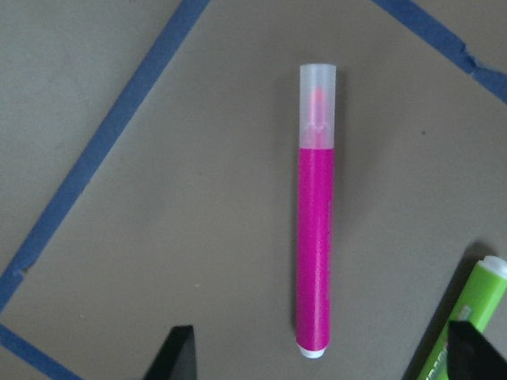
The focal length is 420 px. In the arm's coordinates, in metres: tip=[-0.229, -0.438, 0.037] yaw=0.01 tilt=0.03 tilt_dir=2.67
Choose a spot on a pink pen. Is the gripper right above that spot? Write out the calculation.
Pink pen: at (313, 247)
Going straight down, the gripper lands at: (315, 303)
Offset right in the image: about -0.001 m
Offset up in the image: about 0.027 m
Image right, in the arm's axes = (cos(yaw), sin(yaw)) = (cos(0.01), sin(0.01)) = (1.000, 0.010)
Image up, in the arm's axes = (-sin(yaw), cos(yaw)) = (-0.010, 1.000)
Move = offset right * image right + offset up * image up = -0.001 * (1.000, 0.010) + 0.027 * (-0.010, 1.000) = (-0.001, 0.027) m
Goal = tip + move = (-0.229, -0.438) + (-0.001, 0.027) = (-0.230, -0.411) m
Distance to move = sqrt((-0.001)^2 + 0.027^2) = 0.027 m
Lined up (within 0.02 m)? 0.027 >= 0.02, so no
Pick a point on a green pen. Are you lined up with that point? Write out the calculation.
Green pen: at (481, 296)
Going straight down, the gripper lands at: (315, 303)
Offset right in the image: about 0.074 m
Offset up in the image: about 0.003 m
Image right, in the arm's axes = (cos(yaw), sin(yaw)) = (cos(0.01), sin(0.01)) = (1.000, 0.010)
Image up, in the arm's axes = (-sin(yaw), cos(yaw)) = (-0.010, 1.000)
Move = offset right * image right + offset up * image up = 0.074 * (1.000, 0.010) + 0.003 * (-0.010, 1.000) = (0.074, 0.004) m
Goal = tip + move = (-0.229, -0.438) + (0.074, 0.004) = (-0.155, -0.434) m
Distance to move = sqrt(0.074^2 + 0.004^2) = 0.074 m
Lined up (within 0.02 m)? 0.074 >= 0.02, so no
